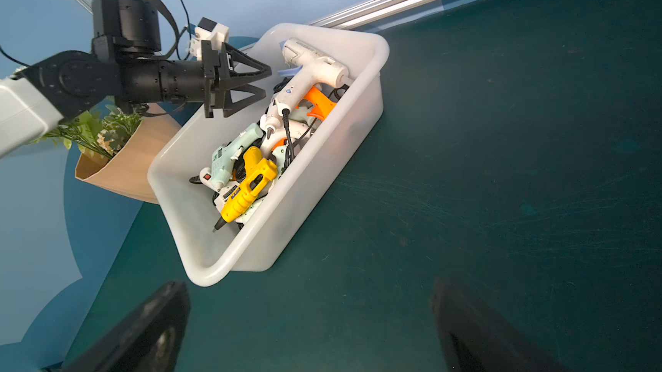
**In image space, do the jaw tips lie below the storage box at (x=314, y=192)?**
yes

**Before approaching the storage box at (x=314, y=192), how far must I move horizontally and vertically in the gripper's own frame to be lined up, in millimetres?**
13 to the right, 141 down

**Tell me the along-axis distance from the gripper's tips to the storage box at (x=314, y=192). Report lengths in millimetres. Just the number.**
266

